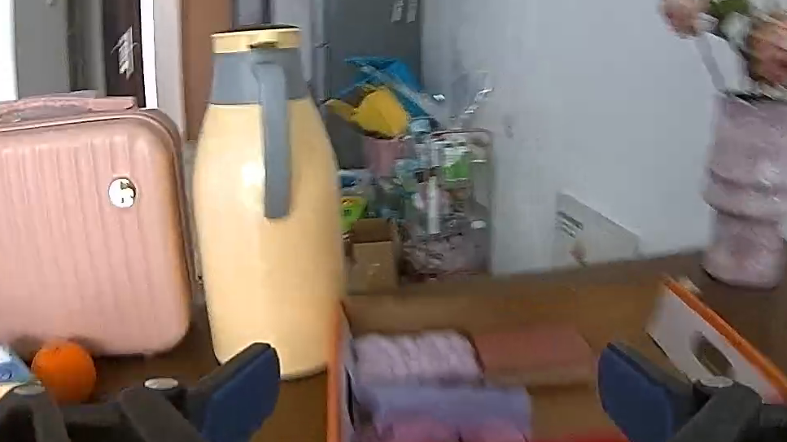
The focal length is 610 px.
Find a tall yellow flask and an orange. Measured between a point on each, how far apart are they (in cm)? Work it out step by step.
Tall yellow flask: at (266, 199), depth: about 47.0 cm
Orange: at (63, 364), depth: about 44.8 cm
Offset in the image plane: about 24.3 cm
Depth offset = 47.0 - 44.8 = 2.2 cm
Distance = sqrt(offset in the image plane^2 + depth offset^2) = sqrt(24.3^2 + 2.2^2) = 24.4 cm
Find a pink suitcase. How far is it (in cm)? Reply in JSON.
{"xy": [45, 217], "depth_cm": 46.8}
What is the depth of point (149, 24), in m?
4.442
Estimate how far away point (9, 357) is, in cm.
41.2
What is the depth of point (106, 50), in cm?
361.7
